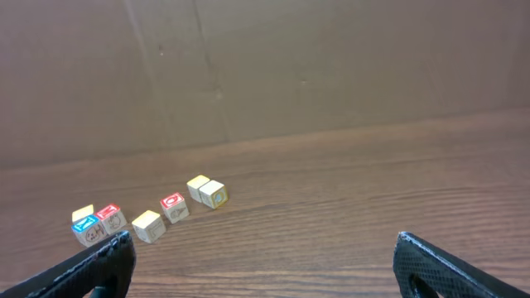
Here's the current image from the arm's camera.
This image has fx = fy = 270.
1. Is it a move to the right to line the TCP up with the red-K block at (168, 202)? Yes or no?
no
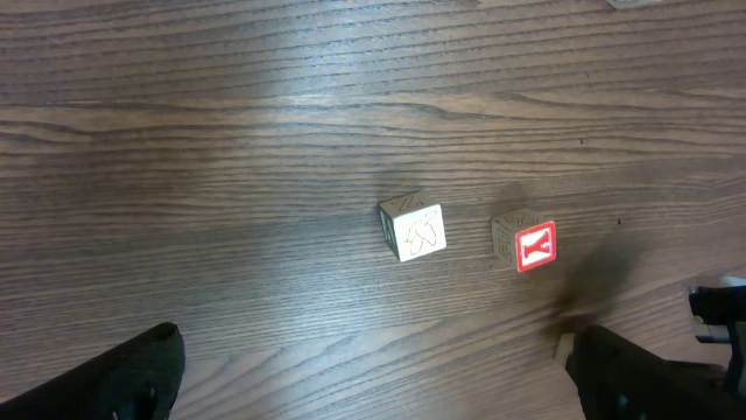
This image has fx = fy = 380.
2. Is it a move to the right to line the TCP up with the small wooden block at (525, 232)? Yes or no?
yes
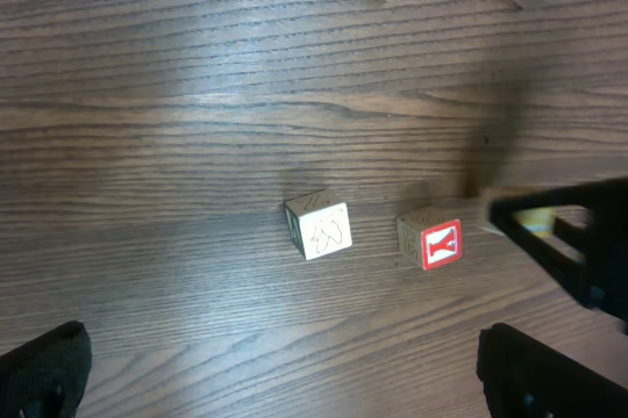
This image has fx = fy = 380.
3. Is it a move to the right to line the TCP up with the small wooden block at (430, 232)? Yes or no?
yes
